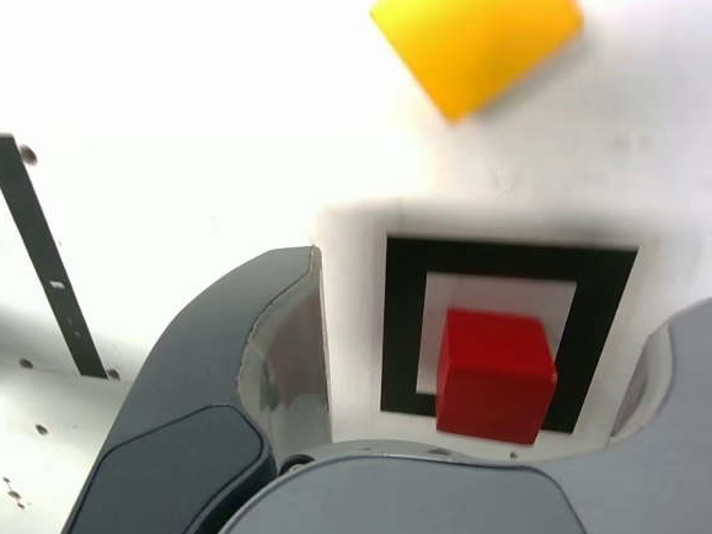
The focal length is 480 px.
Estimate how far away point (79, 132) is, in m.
0.210
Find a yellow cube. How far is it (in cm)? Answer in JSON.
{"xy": [476, 43], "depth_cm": 12.5}
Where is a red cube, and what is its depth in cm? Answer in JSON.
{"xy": [493, 377], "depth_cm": 18.2}
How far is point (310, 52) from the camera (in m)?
0.173
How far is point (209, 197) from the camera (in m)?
0.214
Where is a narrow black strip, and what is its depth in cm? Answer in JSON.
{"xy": [42, 252], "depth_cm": 25.3}
